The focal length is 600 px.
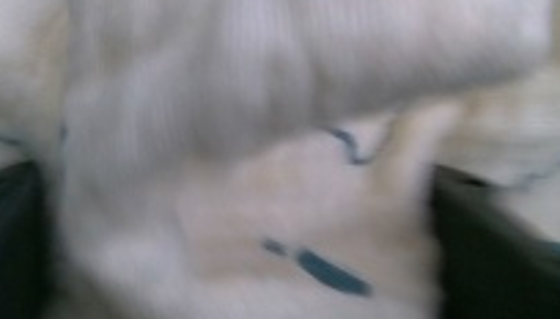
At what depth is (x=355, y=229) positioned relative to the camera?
0.306ft

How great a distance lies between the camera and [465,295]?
0.092 meters

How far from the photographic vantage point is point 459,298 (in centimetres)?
9.3

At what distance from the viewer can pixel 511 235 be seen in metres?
0.083

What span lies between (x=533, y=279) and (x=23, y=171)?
0.073 metres

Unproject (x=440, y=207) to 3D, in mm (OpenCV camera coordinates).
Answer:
(24, 7, 97)

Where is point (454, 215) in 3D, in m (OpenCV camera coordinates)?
(0.025, 0.008, 0.094)

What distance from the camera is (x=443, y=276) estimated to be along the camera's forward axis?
97mm

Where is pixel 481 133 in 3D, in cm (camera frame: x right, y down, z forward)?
(3.2, -0.4, 10.5)

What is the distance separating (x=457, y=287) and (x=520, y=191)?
2.5 cm

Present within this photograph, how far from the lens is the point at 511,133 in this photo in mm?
104

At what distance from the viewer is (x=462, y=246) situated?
92 mm

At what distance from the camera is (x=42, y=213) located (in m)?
0.094

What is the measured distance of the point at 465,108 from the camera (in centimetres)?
10.4
